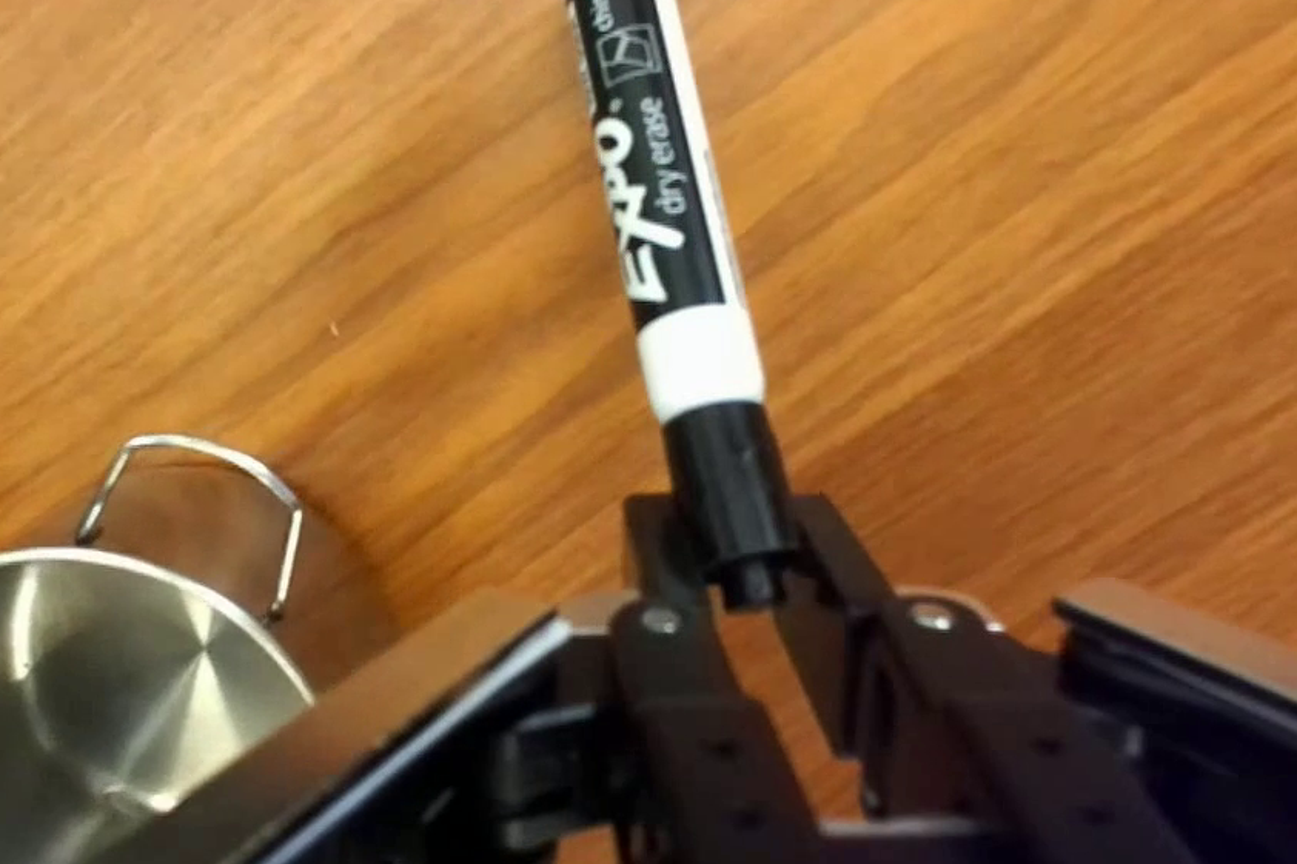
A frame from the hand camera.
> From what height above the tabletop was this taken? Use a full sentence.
The lens's height over the tabletop is 24.2 centimeters.
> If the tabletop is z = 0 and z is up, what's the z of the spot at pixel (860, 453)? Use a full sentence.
Relative to the tabletop, the height of the spot at pixel (860, 453) is 0.0 centimeters.
